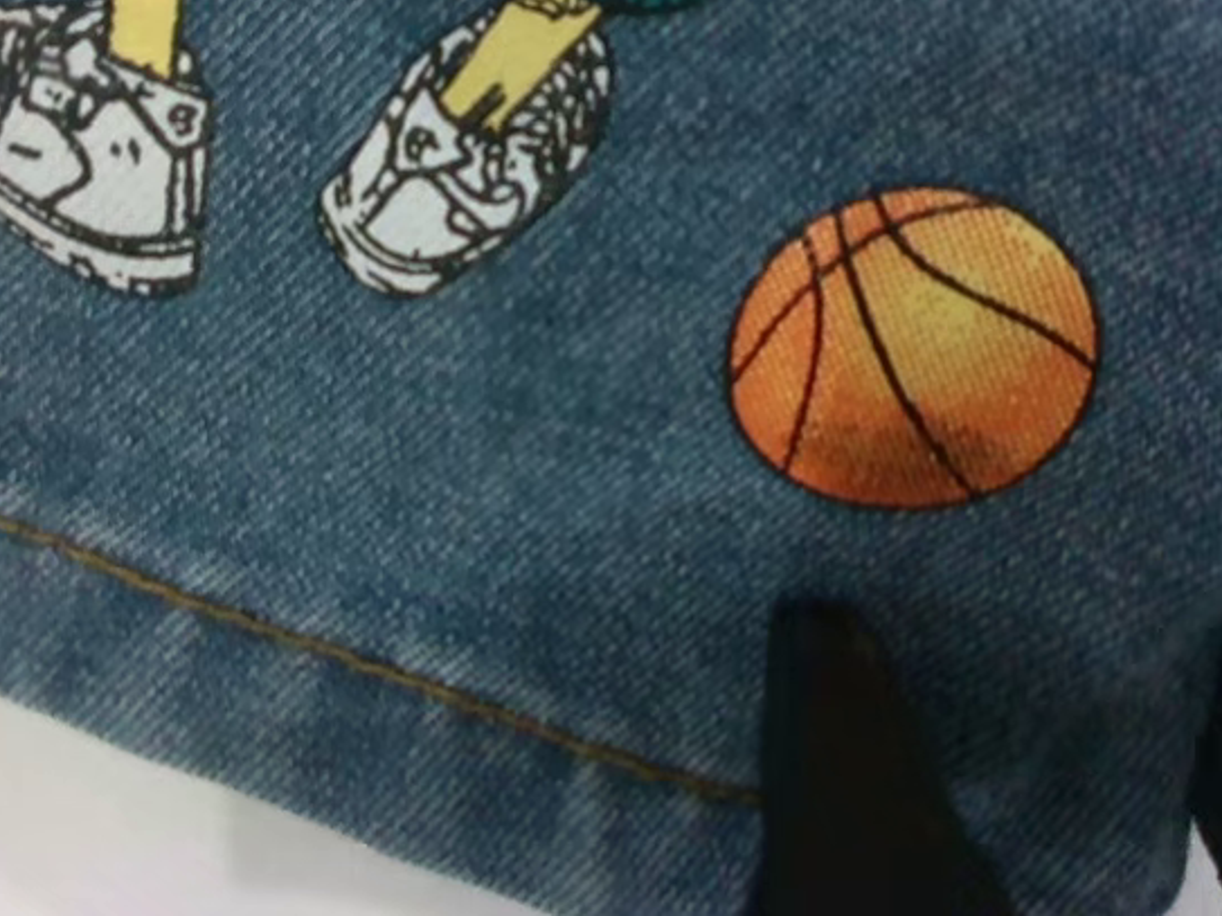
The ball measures 3cm across.
